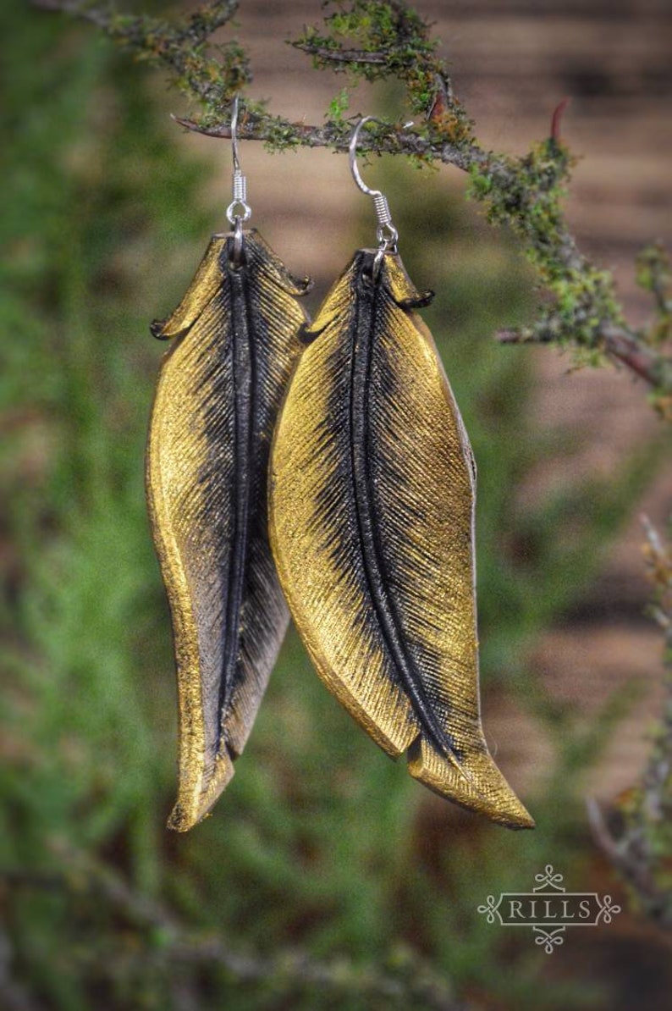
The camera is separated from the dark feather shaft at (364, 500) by twenty centimetres.
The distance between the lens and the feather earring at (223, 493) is twenty centimetres.
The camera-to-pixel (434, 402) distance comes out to nineteen centimetres.
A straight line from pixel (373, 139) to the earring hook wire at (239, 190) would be two centimetres long.
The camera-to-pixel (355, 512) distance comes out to twenty centimetres.
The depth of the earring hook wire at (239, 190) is twenty centimetres.
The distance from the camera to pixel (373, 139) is twenty centimetres.
